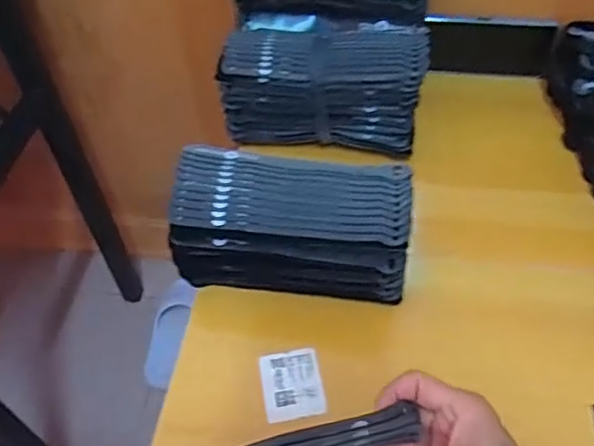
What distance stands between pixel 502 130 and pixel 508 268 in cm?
18.7

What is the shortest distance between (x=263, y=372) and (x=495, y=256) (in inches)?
10.00

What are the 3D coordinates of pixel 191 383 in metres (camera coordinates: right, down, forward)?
(-0.090, 0.137, 0.491)

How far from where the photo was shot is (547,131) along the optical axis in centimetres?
64.3

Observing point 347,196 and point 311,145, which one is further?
point 311,145

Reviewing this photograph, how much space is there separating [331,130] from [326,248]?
18.2 centimetres

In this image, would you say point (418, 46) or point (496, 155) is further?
point (496, 155)

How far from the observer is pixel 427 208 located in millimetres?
595

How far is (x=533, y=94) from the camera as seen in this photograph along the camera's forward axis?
643mm

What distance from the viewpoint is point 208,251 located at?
0.496m

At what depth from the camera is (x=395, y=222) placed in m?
0.461

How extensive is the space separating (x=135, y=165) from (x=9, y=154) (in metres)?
0.291

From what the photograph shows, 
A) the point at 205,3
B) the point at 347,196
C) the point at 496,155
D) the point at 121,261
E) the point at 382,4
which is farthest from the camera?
the point at 121,261

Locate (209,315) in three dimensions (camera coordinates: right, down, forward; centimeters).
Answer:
(-8.3, 8.7, 54.6)

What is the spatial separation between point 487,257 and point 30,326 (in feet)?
2.902

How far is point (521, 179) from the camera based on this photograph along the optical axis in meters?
0.662

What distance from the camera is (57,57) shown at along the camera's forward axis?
815mm

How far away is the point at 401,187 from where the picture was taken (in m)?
0.480

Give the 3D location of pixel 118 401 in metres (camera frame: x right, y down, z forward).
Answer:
(-0.324, 0.325, 1.049)

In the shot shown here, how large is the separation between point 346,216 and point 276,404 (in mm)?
163

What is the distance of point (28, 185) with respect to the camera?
1094 mm

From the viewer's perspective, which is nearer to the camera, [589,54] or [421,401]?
[421,401]

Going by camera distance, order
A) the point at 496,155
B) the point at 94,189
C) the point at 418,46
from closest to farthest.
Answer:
the point at 418,46
the point at 496,155
the point at 94,189
